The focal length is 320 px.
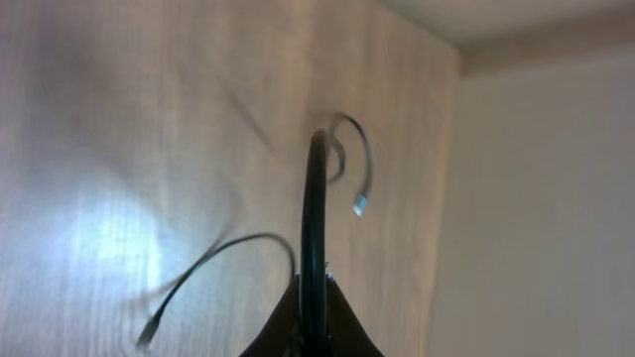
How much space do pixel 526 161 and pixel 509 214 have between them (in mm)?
99

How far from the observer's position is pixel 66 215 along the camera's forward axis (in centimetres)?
29.7

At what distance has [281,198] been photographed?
0.436 m

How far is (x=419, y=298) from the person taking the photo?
643 millimetres

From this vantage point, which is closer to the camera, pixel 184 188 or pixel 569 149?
pixel 184 188

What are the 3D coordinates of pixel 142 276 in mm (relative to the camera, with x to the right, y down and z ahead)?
(-186, 103, 339)

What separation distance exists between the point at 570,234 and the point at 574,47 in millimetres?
304

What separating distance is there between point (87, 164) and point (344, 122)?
0.331 metres

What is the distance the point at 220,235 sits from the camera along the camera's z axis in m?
0.388

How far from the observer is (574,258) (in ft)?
1.632

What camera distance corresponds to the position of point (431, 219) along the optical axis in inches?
25.55

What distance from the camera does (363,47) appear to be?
51.0 centimetres

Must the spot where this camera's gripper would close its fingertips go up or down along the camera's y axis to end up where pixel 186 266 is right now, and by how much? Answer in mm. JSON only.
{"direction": "down", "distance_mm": 66}

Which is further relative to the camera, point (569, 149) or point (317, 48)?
point (569, 149)

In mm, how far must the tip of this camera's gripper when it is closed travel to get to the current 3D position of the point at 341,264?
429

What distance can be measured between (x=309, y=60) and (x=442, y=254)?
0.473 meters

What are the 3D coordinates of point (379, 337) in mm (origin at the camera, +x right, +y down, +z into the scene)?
(110, 286, 578)

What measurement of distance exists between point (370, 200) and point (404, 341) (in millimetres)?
304

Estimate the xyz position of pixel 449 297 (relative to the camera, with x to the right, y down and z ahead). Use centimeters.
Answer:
(26.6, 24.1, 64.9)

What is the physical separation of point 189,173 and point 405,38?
17.16 inches

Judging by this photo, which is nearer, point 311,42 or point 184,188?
point 184,188

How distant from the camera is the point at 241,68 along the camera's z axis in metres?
0.392

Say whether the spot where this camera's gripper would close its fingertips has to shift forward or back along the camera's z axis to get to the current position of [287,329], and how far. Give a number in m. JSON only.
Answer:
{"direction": "back", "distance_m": 0.033}

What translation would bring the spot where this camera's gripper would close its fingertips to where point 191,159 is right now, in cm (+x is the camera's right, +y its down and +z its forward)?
(-14.2, -5.6, 26.8)

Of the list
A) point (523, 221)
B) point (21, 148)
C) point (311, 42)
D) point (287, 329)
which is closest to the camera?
point (287, 329)

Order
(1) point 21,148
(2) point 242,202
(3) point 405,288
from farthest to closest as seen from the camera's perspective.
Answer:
(3) point 405,288, (2) point 242,202, (1) point 21,148

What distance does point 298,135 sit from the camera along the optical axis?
0.446 m
